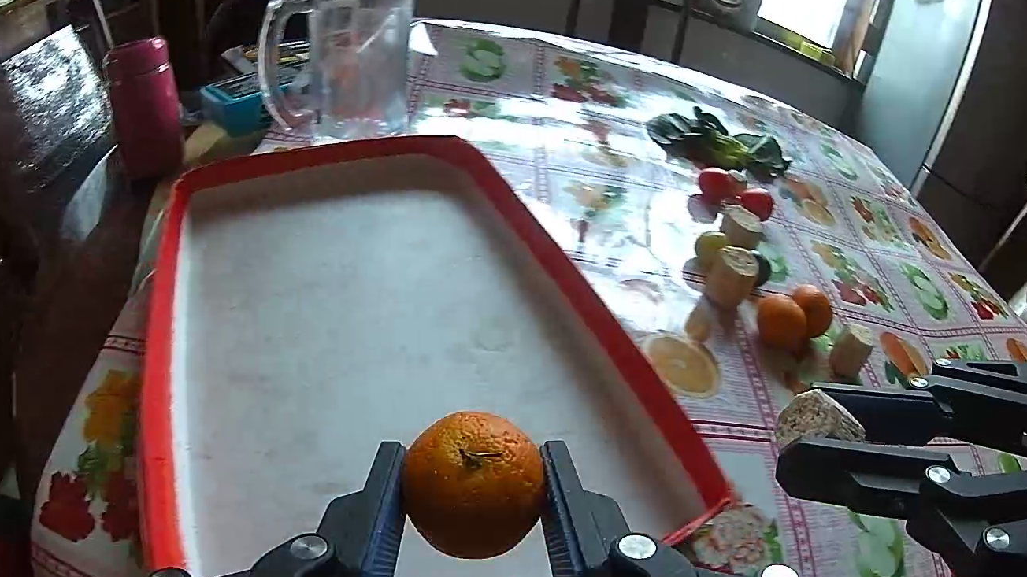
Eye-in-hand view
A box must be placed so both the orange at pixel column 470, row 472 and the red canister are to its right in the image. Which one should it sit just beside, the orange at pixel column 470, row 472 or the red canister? the red canister
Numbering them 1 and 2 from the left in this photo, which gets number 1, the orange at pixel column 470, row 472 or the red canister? the red canister
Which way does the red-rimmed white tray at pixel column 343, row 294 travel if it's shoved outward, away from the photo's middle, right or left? left
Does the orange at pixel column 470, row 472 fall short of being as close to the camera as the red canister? no
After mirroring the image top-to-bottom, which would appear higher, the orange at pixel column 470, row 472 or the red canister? the orange
